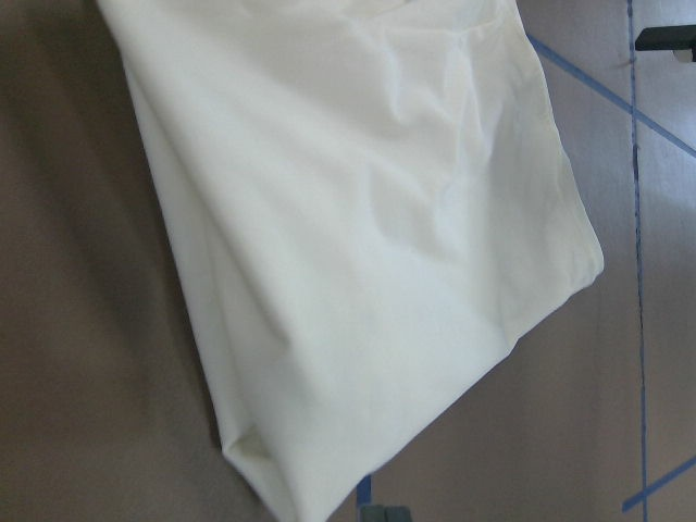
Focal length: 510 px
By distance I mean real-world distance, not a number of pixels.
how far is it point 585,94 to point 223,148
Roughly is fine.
Just about 36 cm.

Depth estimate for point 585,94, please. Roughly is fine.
Depth: 43 cm.

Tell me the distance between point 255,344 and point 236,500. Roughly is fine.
Just about 7 cm.

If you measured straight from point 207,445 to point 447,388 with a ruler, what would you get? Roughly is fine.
Best guess: 13 cm.

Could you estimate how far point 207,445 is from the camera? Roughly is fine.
About 20 cm.

